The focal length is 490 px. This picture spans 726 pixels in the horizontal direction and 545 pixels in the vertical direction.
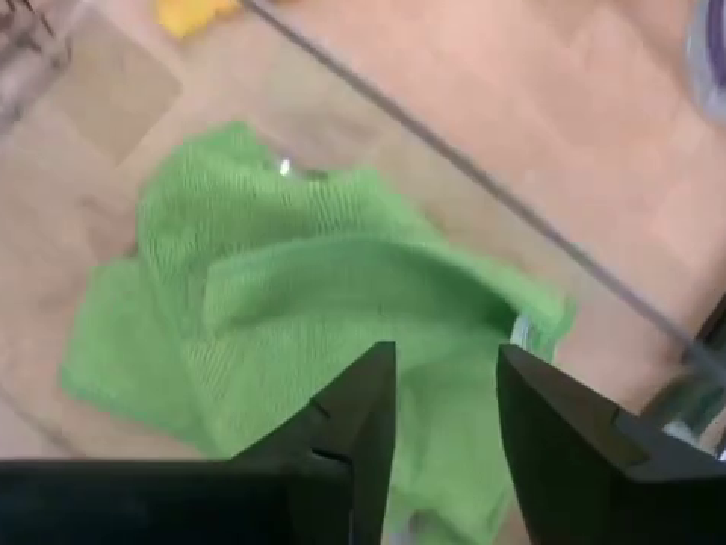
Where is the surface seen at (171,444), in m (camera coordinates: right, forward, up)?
(-0.087, 0.230, -0.078)

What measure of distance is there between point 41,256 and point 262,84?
0.124m

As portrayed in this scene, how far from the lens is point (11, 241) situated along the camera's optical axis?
226 millimetres

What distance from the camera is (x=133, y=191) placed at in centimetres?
23.0

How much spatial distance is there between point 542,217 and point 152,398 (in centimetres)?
19.9

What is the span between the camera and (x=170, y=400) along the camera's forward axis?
209 millimetres

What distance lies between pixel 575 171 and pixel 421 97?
0.088m

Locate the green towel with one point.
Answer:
(312, 320)

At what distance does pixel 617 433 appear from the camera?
6.3 cm

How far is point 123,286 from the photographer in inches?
8.37

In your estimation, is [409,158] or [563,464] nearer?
[563,464]

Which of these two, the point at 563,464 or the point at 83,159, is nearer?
the point at 563,464

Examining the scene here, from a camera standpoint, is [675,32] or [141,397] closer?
[141,397]

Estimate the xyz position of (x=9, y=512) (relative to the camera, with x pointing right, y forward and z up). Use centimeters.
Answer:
(-2.6, 3.8, -1.7)

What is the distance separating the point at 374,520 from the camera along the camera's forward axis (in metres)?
0.075

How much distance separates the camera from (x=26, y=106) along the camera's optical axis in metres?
0.226

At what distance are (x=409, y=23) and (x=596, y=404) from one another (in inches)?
8.66

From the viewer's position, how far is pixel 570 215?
245 millimetres
